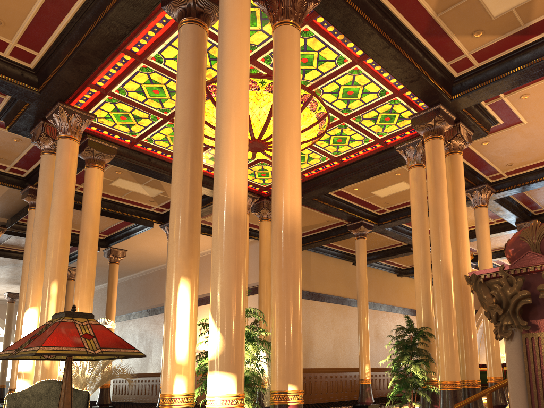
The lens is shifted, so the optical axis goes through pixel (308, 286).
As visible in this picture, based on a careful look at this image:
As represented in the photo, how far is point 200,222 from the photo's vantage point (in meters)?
5.32

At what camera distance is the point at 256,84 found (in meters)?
7.96

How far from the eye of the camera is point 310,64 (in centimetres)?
773

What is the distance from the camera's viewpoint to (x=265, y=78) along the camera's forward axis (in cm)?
789

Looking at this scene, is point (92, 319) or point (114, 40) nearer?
point (92, 319)

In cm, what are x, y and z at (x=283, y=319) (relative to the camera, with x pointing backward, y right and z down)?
(-501, -27, 36)

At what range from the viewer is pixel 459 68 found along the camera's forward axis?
7.95 meters

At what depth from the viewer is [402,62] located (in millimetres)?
7302

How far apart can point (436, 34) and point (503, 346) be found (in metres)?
19.8

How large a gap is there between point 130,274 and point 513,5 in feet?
68.8

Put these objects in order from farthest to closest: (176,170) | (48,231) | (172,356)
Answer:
(48,231) > (176,170) > (172,356)

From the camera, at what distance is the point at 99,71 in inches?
303

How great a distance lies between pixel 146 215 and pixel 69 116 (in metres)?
6.16

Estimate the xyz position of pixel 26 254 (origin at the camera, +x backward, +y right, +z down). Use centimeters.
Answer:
(-1144, -700, -80)

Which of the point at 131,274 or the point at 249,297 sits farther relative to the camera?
the point at 131,274

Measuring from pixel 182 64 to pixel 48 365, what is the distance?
5162mm

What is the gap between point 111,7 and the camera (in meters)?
6.13

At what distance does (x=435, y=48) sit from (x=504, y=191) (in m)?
6.31

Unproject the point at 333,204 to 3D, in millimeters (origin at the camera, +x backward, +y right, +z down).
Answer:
(-13624, 703, -2404)

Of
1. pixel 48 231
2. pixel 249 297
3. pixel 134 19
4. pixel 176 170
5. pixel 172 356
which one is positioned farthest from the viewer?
pixel 249 297

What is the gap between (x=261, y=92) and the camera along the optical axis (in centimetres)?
806

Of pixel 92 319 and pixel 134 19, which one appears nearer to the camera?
pixel 92 319

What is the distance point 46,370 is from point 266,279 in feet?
20.1
